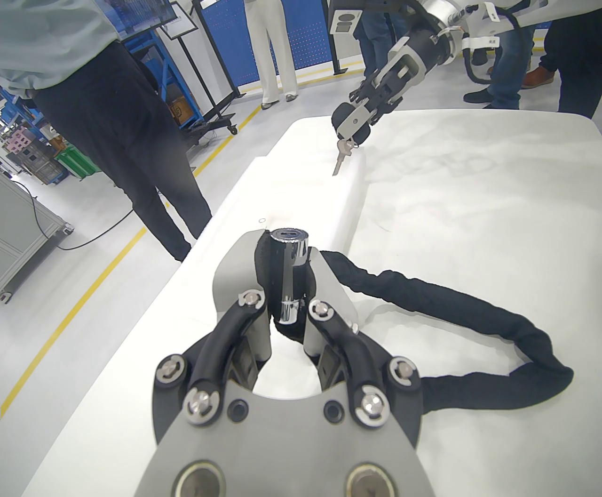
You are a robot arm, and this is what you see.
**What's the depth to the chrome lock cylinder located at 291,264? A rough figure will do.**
The depth is 108 mm.

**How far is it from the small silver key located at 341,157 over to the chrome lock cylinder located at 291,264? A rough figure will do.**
Somewhere around 283 mm.

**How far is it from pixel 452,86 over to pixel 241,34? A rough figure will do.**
I get 2491 mm.

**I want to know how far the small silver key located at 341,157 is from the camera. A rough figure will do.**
335 mm or so.

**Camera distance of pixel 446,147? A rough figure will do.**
About 376 mm from the camera.

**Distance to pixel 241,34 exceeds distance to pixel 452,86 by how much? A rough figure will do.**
By about 963 mm.

